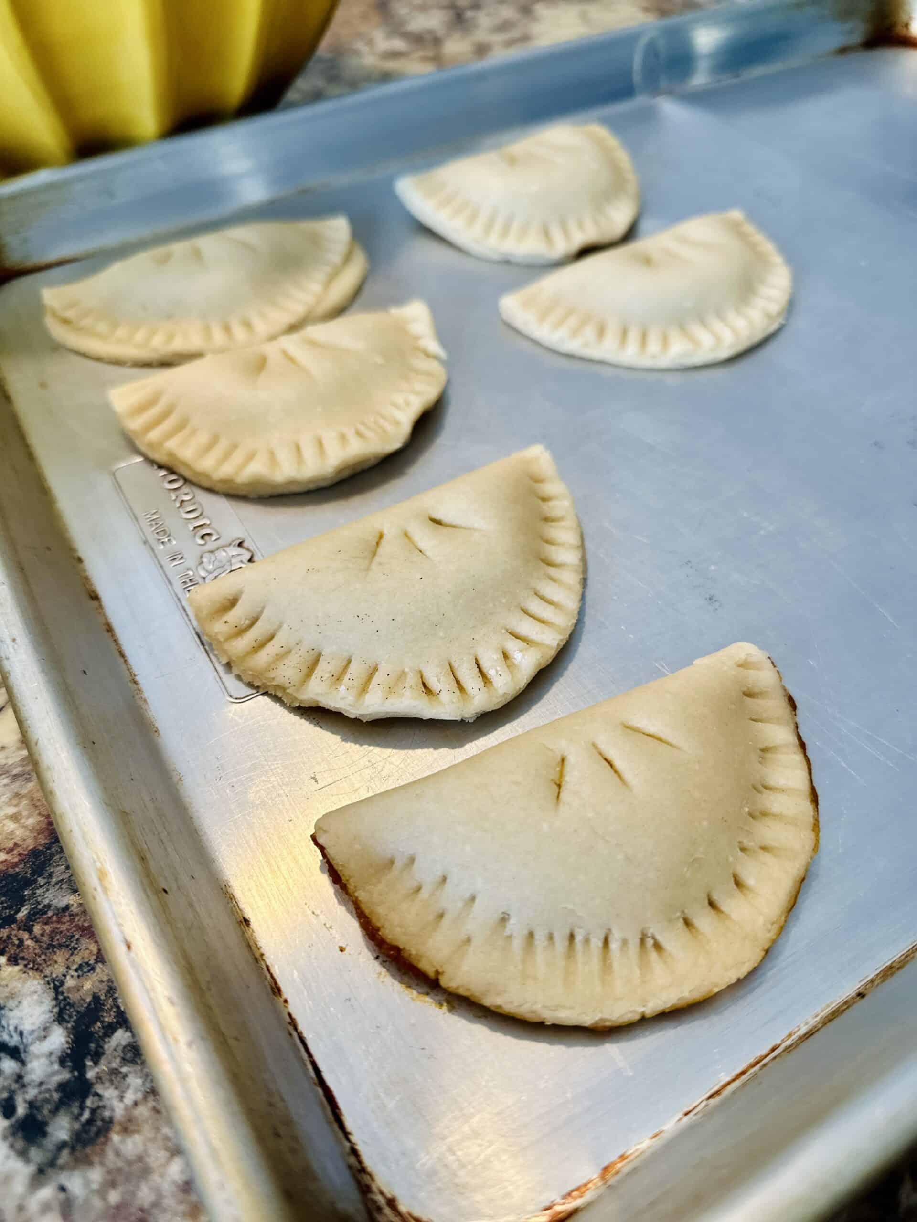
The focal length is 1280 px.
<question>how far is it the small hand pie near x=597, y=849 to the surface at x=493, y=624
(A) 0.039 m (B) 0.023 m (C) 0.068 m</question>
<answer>C</answer>
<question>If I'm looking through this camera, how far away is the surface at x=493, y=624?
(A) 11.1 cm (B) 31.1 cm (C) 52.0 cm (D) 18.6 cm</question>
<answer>B</answer>
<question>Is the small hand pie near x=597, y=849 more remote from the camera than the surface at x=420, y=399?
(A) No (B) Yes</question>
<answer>A</answer>
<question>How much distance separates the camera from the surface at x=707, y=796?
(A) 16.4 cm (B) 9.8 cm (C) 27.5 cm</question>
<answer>C</answer>
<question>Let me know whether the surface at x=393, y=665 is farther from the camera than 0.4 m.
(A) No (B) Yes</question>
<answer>A</answer>
